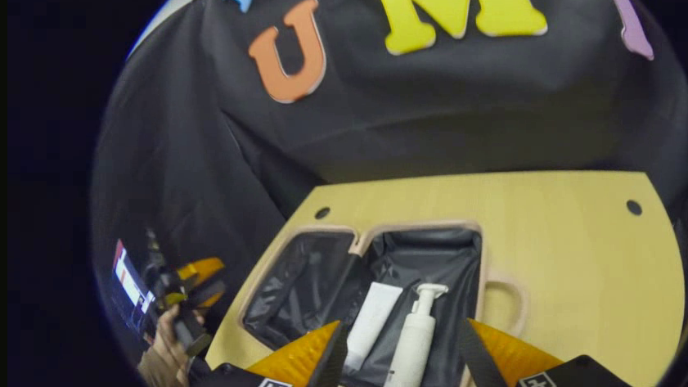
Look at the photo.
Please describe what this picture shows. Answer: A wide-angle view shows a light wooden table bearing a small case with a white pump bottle and a white tube inside, with a black cloth and colorful letters behind it and orange-and-black gripper fingers in the foreground.
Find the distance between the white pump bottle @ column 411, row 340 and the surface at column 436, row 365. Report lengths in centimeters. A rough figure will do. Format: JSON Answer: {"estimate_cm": 6}
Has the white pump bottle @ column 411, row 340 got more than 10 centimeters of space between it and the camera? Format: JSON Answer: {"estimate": true}
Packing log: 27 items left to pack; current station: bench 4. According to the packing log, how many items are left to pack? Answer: There are 27 items left to pack.
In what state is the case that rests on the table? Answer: The case is open.
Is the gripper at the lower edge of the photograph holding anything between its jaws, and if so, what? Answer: The gripper does not appear to be holding anything between its jaws.
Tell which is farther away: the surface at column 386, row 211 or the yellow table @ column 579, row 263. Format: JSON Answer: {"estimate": "surface at column 386, row 211"}
